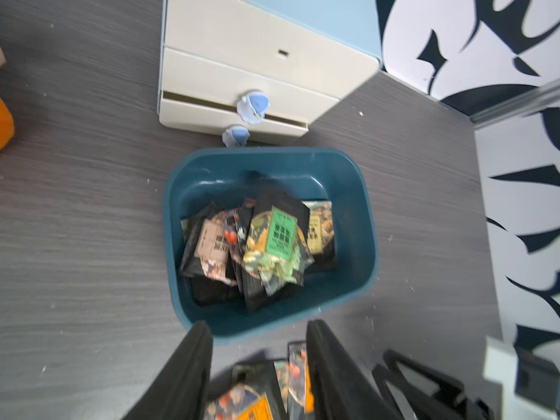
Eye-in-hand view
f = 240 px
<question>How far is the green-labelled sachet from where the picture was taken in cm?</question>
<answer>About 25.6 cm</answer>
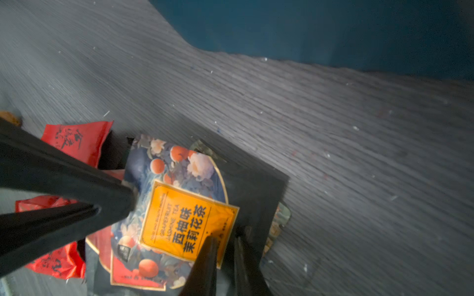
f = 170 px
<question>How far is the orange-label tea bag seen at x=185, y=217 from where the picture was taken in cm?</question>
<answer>About 8.8 cm</answer>
